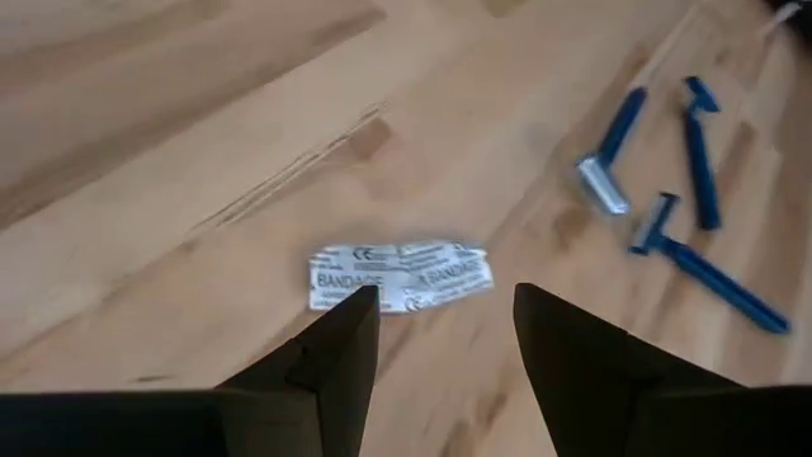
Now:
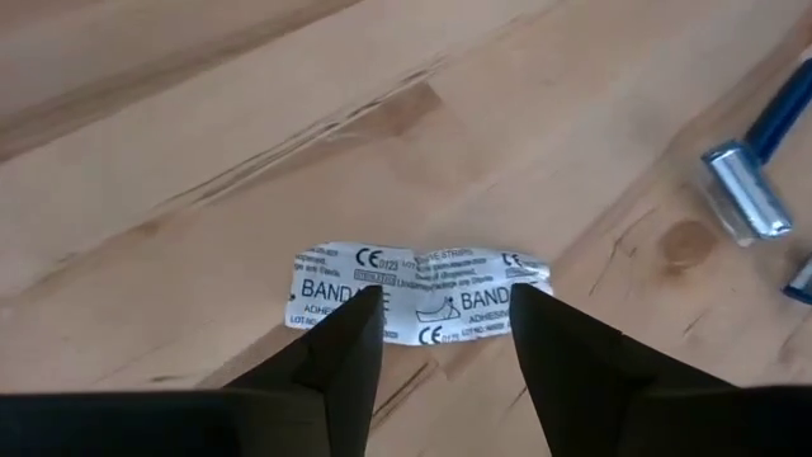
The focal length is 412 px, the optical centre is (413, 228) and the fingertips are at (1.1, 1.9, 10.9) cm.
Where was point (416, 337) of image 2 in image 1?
[403, 305]
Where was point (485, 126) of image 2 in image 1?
[426, 149]
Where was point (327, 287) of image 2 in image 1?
[335, 278]
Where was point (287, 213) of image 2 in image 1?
[294, 227]
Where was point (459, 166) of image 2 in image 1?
[412, 181]
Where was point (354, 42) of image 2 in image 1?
[320, 88]
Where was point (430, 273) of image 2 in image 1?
[408, 260]
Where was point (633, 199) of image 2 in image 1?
[532, 197]
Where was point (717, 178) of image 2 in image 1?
[584, 177]
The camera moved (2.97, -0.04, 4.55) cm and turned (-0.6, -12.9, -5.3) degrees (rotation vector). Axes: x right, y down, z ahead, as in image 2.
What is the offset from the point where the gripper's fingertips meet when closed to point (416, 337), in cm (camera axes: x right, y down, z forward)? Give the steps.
In image 1: (403, 305)
Lens distortion: small
With the camera's turn undone = (403, 305) rotated by (0.6, 12.9, 5.3) degrees = (490, 305)
Disparity in x = 490 - 416 = 74 px
Pixels from centre = 490 - 413 = 77 px
Depth = (focal length * move right - pixels from centre * move ahead) / disparity = (412 * 2.97 - 77 * 4.55) / 74 = (1223.64 - 350.35) / 74 = 873.29 / 74 = 11.8 cm
Right of the camera = (x - centre x) * depth / focal length = (416 - 413) * 11.8 / 412 = 0.1 cm
Down from the camera = (y - centre y) * depth / focal length = (337 - 228) * 11.8 / 412 = 3.1 cm
From the fingertips = (right, down, depth) - fingertips = (0.1, 3.1, 11.8) - (1.1, 1.9, 10.9) = (-1.0, 1.2, 0.9) cm
Between the fingers? maybe
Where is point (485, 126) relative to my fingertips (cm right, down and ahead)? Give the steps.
In image 1: (426, 149)
Lens distortion: small
With the camera's turn undone = (426, 149) rotated by (0.6, 12.9, 5.3) degrees = (529, 148)
Disparity in x = 529 - 485 = 44 px
Pixels from centre = 529 - 413 = 116 px
Depth = (focal length * move right - pixels from centre * move ahead) / disparity = (412 * 2.97 - 116 * 4.55) / 44 = (1223.64 - 527.8) / 44 = 695.84 / 44 = 15.8 cm
Right of the camera = (x - centre x) * depth / focal length = (485 - 413) * 15.8 / 412 = 2.8 cm
Down from the camera = (y - centre y) * depth / focal length = (126 - 228) * 15.8 / 412 = -3.9 cm
From the fingertips = (right, down, depth) - fingertips = (2.8, -3.9, 15.8) - (1.1, 1.9, 10.9) = (1.7, -5.8, 4.9) cm
Between the fingers? no
